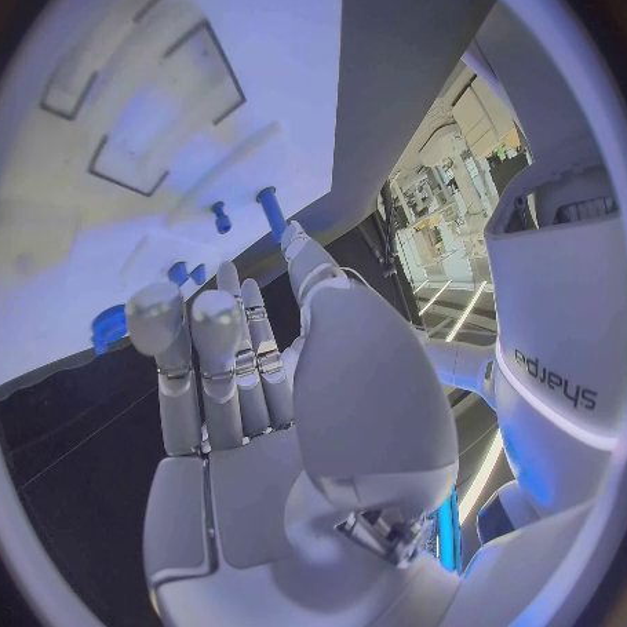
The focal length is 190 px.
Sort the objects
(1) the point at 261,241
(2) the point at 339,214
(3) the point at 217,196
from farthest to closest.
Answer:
(2) the point at 339,214 > (1) the point at 261,241 > (3) the point at 217,196

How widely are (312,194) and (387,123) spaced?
12.6 cm

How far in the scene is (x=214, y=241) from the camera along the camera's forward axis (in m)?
0.186

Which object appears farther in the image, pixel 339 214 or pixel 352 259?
pixel 352 259

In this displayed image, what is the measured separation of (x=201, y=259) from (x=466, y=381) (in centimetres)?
55.2

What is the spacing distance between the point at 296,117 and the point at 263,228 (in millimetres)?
149

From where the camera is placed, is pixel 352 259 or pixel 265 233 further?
pixel 352 259

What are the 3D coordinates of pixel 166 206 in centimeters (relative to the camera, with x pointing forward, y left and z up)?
(9.9, 10.5, 6.3)

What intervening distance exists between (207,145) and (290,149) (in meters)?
0.076

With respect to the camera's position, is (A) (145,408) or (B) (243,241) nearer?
(B) (243,241)

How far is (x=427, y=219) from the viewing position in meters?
2.642

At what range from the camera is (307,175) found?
190 mm

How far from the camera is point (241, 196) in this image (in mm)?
149

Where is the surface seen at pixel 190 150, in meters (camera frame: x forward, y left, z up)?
(0.076, 0.069, 0.075)

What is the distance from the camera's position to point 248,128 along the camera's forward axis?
93 mm

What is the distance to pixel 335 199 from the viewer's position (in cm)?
30.4

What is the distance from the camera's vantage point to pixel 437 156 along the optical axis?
180.9cm

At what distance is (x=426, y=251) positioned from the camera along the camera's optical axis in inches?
118.40

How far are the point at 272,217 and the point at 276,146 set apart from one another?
2.07 inches

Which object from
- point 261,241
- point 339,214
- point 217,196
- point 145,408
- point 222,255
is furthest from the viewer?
point 145,408

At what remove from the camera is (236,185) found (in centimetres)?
13.1

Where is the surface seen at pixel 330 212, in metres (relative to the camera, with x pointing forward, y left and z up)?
(0.361, -0.035, 0.165)

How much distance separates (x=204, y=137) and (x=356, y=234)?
0.683 meters
